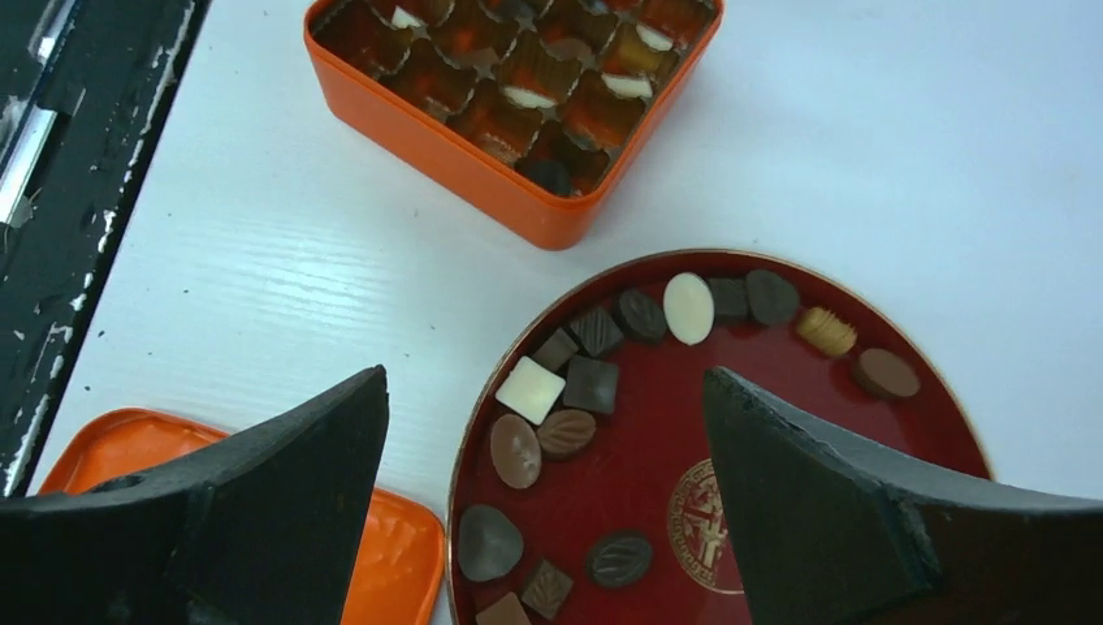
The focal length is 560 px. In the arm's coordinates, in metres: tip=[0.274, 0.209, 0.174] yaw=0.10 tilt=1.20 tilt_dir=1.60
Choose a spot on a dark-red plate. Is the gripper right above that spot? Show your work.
Dark-red plate: pixel (637, 485)
Going straight down, the gripper lands at: (493, 430)
Offset right in the picture ≈ 0.079 m
Offset up in the picture ≈ -0.026 m
Picture right, in the arm's axes = (cos(yaw), sin(yaw)) = (cos(0.10), sin(0.10)) = (0.995, 0.100)
Picture up, in the arm's axes = (-sin(yaw), cos(yaw)) = (-0.100, 0.995)
Move = offset right × picture right + offset up × picture up = 0.079 × (0.995, 0.100) + (-0.026) × (-0.100, 0.995) = (0.081, -0.018) m
Goal = tip + move = (0.274, 0.209) + (0.081, -0.018) = (0.355, 0.191) m
Distance to move = √(0.081² + (-0.018)²) = 0.083 m
Lined up (within 0.02 m)? 0.083 ≥ 0.02, so no
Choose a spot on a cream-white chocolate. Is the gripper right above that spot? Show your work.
Cream-white chocolate: pixel (530, 389)
Going straight down, the gripper lands at: (493, 430)
Offset right in the picture ≈ 0.018 m
Offset up in the picture ≈ 0.021 m
Picture right, in the arm's axes = (cos(yaw), sin(yaw)) = (cos(0.10), sin(0.10)) = (0.995, 0.100)
Picture up, in the arm's axes = (-sin(yaw), cos(yaw)) = (-0.100, 0.995)
Move = offset right × picture right + offset up × picture up = 0.018 × (0.995, 0.100) + 0.021 × (-0.100, 0.995) = (0.016, 0.023) m
Goal = tip + move = (0.274, 0.209) + (0.016, 0.023) = (0.290, 0.232) m
Distance to move = √(0.016² + 0.023²) = 0.028 m
Lined up (within 0.02 m)? 0.028 ≥ 0.02, so no
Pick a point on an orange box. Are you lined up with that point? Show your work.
Orange box: pixel (515, 91)
Going straight down, the gripper lands at: (493, 430)
Offset right in the picture ≈ 0.006 m
Offset up in the picture ≈ 0.195 m
Picture right, in the arm's axes = (cos(yaw), sin(yaw)) = (cos(0.10), sin(0.10)) = (0.995, 0.100)
Picture up, in the arm's axes = (-sin(yaw), cos(yaw)) = (-0.100, 0.995)
Move = offset right × picture right + offset up × picture up = 0.006 × (0.995, 0.100) + 0.195 × (-0.100, 0.995) = (-0.014, 0.195) m
Goal = tip + move = (0.274, 0.209) + (-0.014, 0.195) = (0.260, 0.404) m
Distance to move = √((-0.014)² + 0.195²) = 0.196 m
Lined up (within 0.02 m)? 0.196 ≥ 0.02, so no
